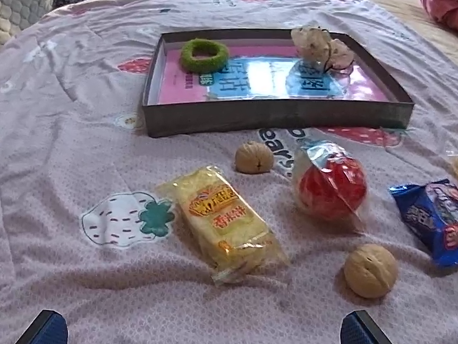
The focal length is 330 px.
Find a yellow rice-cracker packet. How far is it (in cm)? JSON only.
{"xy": [237, 241], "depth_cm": 20.0}
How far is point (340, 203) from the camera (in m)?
0.20
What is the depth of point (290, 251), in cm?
21.4
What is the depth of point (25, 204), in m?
0.26
